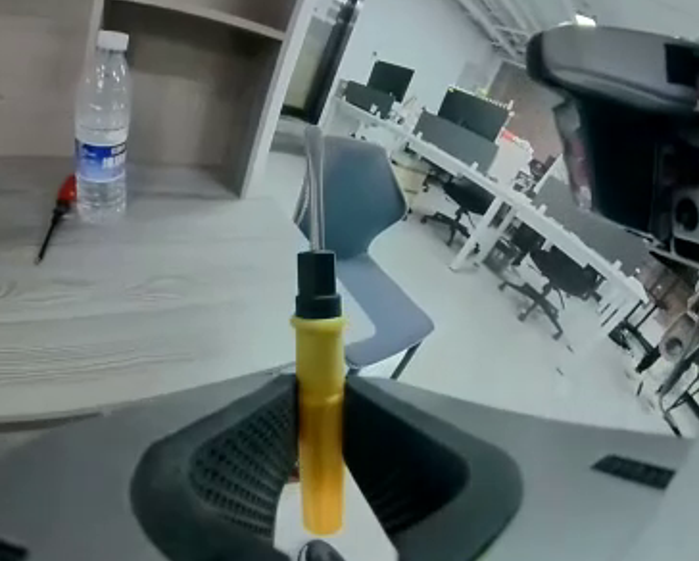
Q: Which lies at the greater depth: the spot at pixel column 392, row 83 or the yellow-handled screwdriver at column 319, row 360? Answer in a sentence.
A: Between the spot at pixel column 392, row 83 and the yellow-handled screwdriver at column 319, row 360, the greater distance from the camera belongs to the spot at pixel column 392, row 83.
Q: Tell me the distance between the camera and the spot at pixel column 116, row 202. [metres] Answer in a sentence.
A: The spot at pixel column 116, row 202 has a depth from the camera of 0.281 meters.
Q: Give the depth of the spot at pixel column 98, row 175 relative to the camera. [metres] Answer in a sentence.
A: The camera is separated from the spot at pixel column 98, row 175 by 0.236 meters.
